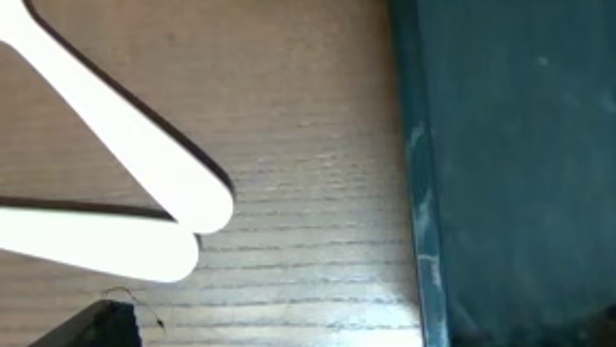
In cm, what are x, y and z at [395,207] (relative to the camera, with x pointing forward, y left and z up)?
(27.2, -3.4, -1.3)

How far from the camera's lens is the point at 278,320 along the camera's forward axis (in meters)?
0.280

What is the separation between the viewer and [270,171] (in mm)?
270

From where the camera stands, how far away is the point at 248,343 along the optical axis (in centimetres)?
28.2

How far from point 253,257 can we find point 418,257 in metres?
0.100

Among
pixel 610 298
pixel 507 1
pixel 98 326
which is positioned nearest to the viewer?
pixel 98 326

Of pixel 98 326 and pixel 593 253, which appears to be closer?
pixel 98 326

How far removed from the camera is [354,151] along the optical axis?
0.880ft

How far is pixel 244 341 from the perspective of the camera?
0.282 m

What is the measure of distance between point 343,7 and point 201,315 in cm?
13.0

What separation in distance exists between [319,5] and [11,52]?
116 millimetres

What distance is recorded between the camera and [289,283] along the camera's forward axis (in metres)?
0.278

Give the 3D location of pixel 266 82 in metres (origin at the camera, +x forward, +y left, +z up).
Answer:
(0.264, 0.015, 0.034)

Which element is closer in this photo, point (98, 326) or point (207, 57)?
point (98, 326)

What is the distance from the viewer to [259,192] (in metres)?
0.272

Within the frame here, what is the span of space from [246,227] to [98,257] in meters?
0.057

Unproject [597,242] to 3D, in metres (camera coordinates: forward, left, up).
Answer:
(0.270, -0.113, -0.027)

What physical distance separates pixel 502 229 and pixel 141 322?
0.143 meters

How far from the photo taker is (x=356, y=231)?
0.274m

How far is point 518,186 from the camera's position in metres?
0.266

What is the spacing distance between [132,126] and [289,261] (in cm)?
7.9

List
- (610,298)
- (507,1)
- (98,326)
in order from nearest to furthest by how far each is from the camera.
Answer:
1. (98,326)
2. (507,1)
3. (610,298)
